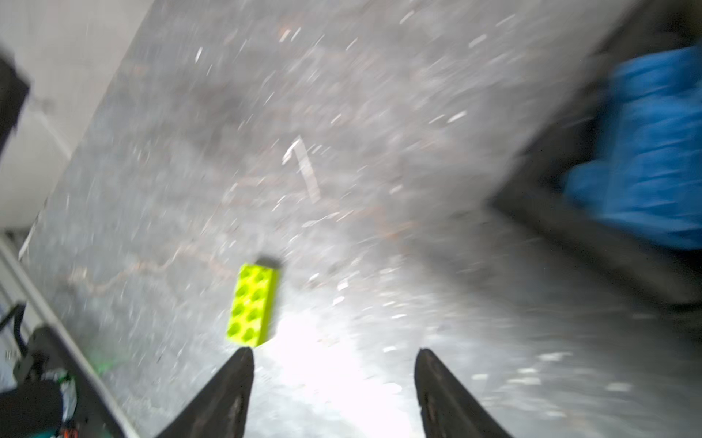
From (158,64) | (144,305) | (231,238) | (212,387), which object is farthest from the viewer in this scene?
(158,64)

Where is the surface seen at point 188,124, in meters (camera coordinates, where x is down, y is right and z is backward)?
(-0.113, -0.187, -0.312)

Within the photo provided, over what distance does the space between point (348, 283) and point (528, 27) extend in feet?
0.842

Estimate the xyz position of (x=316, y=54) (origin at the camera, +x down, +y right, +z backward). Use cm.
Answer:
(-17.0, -2.2, -26.9)

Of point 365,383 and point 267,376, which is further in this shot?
point 267,376

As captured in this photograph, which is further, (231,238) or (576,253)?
(231,238)

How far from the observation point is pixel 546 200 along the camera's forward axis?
0.480ft

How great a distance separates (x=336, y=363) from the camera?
0.688ft

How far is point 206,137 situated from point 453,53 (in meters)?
0.279

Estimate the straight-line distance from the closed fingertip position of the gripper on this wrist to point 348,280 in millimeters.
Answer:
125

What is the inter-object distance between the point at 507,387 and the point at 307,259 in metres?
0.177

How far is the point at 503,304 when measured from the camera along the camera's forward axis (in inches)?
7.16

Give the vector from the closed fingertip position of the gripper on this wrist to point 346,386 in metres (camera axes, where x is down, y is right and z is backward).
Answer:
(0.081, 0.010, -0.110)

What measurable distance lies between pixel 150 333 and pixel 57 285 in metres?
0.191

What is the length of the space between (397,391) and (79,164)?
1.678ft

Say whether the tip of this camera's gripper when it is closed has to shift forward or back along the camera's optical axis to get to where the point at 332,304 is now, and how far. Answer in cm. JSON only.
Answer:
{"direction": "forward", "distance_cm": 12.5}

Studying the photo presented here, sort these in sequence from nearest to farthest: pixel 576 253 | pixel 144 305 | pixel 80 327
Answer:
pixel 576 253 → pixel 144 305 → pixel 80 327

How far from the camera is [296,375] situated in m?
0.218

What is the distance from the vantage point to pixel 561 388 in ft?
0.541

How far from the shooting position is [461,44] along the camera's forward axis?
223 millimetres

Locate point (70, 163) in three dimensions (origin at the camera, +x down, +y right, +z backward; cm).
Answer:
(-8.1, -40.9, -37.6)

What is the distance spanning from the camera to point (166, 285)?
0.280 m

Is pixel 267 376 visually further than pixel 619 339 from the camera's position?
Yes

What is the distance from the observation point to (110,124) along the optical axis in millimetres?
361

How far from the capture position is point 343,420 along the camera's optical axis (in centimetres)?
20.1

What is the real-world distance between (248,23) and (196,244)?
0.265 m

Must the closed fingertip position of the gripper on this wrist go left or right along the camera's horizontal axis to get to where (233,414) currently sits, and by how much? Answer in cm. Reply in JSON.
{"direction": "left", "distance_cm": 3.1}
